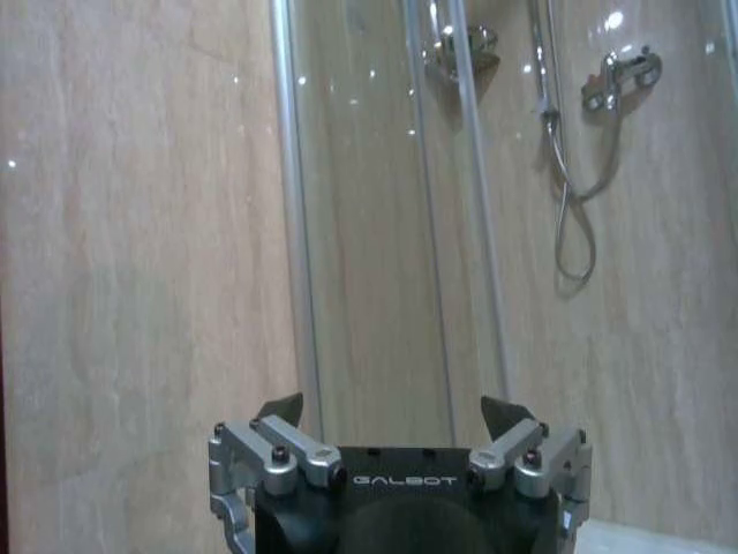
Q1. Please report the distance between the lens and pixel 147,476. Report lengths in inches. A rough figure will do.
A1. 25

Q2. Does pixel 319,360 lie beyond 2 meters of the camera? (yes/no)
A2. No.

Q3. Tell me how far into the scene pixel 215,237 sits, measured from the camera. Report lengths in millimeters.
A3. 781

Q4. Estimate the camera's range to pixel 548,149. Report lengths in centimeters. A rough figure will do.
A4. 129

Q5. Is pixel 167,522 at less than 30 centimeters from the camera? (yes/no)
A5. No.

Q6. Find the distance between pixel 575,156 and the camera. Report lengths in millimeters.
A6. 1236

